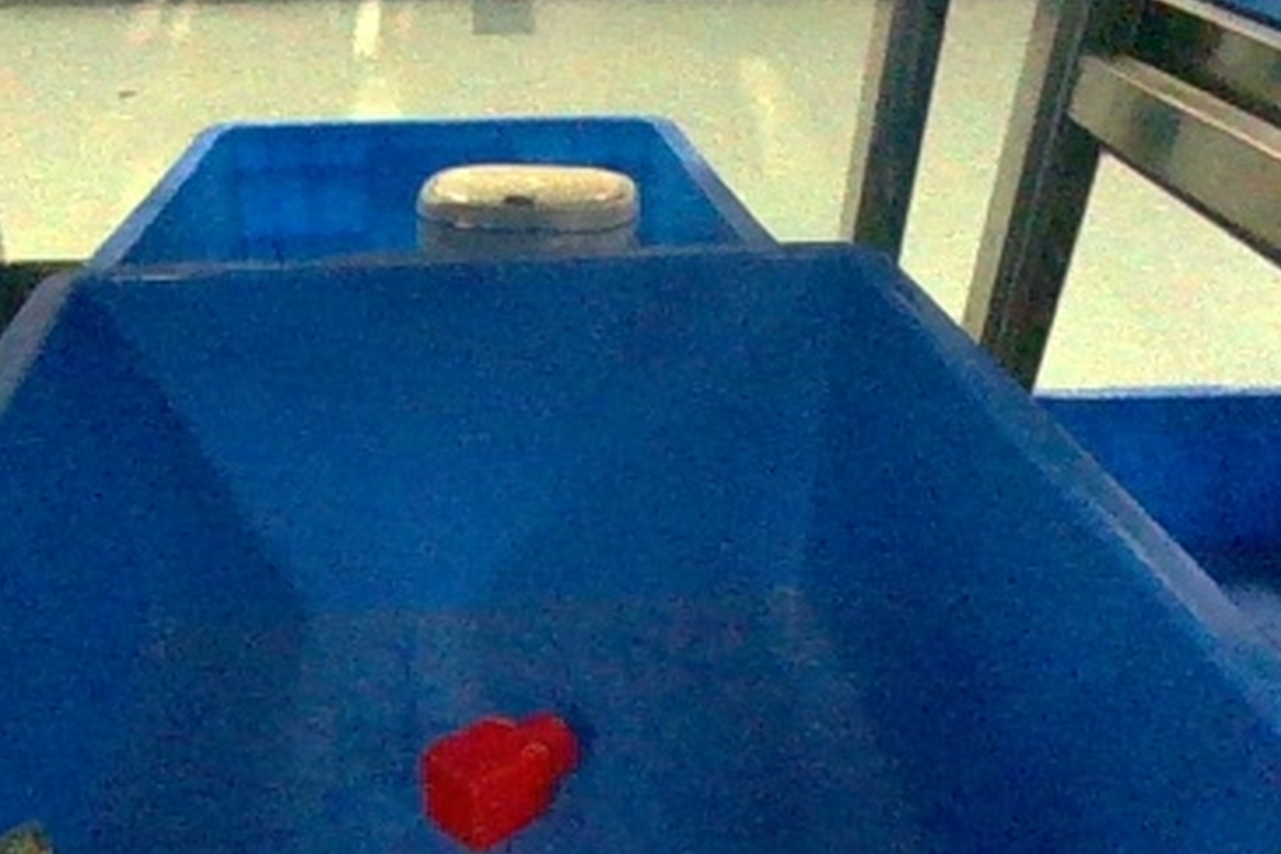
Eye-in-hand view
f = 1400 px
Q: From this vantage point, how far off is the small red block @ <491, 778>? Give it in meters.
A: 0.516 m.
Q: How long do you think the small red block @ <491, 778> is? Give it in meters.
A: Roughly 0.064 m at its longest.
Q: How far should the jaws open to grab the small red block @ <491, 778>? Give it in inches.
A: About 1.7 in.
